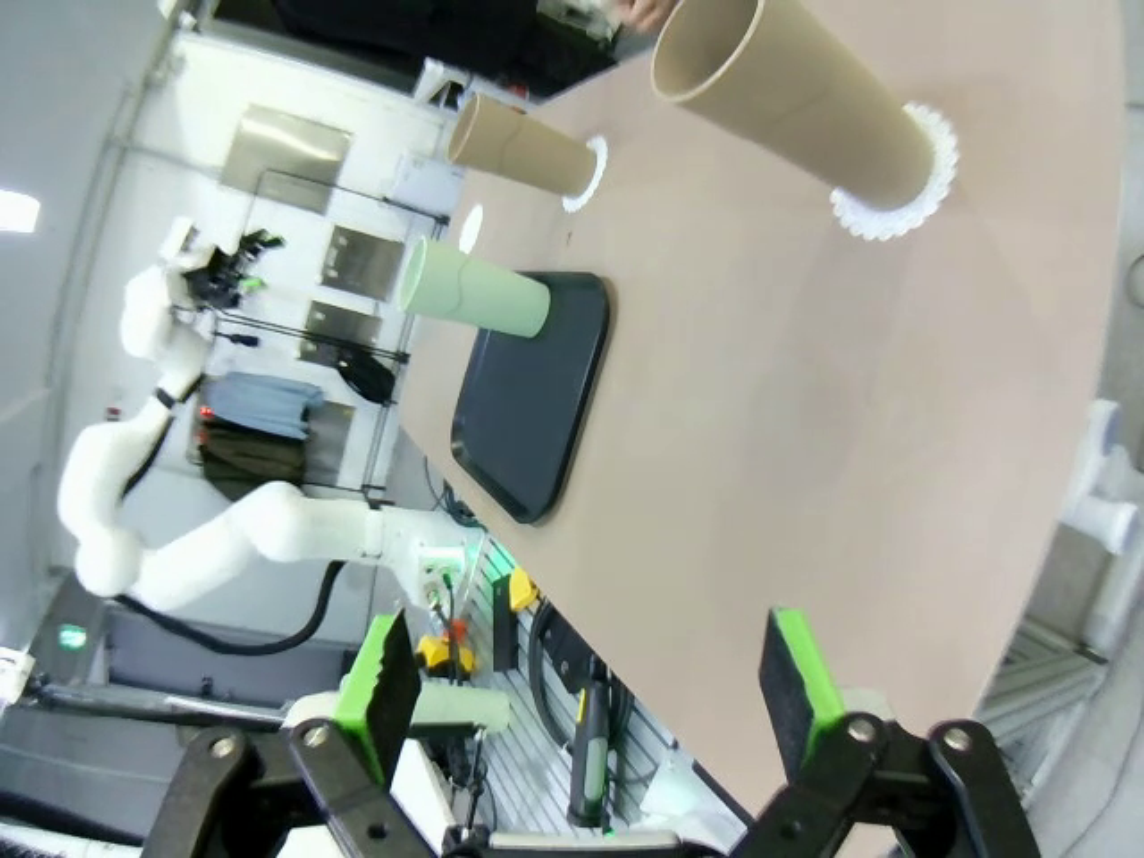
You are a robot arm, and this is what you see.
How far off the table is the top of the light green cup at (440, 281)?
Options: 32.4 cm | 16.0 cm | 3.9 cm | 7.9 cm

16.0 cm

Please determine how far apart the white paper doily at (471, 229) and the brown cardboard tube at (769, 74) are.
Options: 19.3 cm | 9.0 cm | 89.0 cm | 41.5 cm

89.0 cm

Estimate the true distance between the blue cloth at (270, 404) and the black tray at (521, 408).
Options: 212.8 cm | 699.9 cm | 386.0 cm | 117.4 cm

386.0 cm

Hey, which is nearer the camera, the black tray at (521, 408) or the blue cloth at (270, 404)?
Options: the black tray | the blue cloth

the black tray

